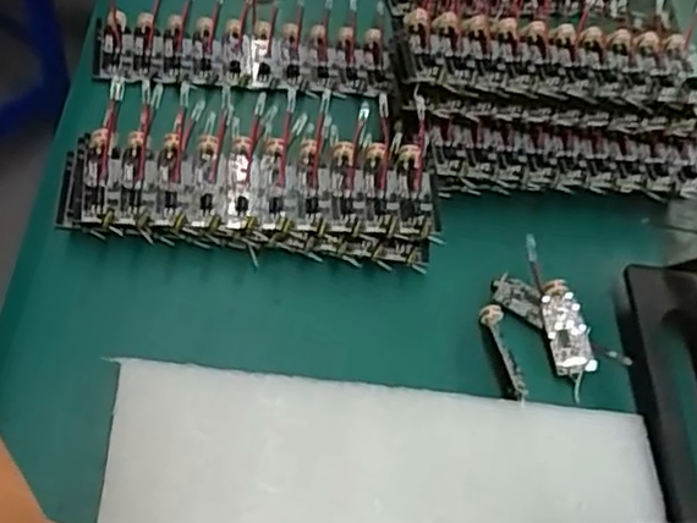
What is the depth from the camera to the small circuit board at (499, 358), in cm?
33.9
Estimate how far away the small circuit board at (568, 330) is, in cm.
34.6
